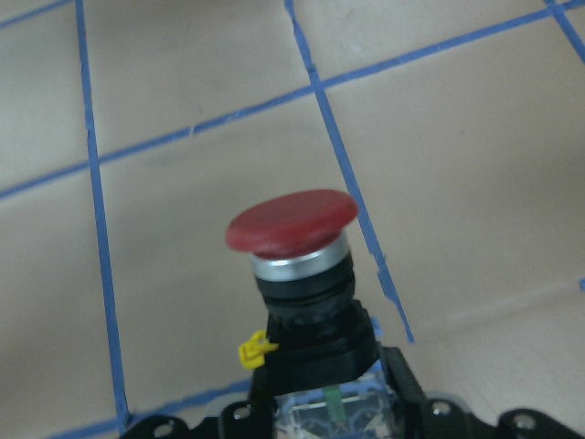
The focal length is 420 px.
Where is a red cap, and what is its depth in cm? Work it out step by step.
Pixel: (295, 224)
Opposite edges: (226, 242), (358, 209)
Apparent span = √((358 − 226)² + (242 − 209)²) = 136 px
Physical span ≈ 3.8 cm
Depth = focal length × physical span / apparent span = 420 × 3.8 / 136 = 11.7 cm
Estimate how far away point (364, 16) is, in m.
0.443
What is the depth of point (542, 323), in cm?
32.1
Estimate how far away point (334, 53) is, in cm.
43.3
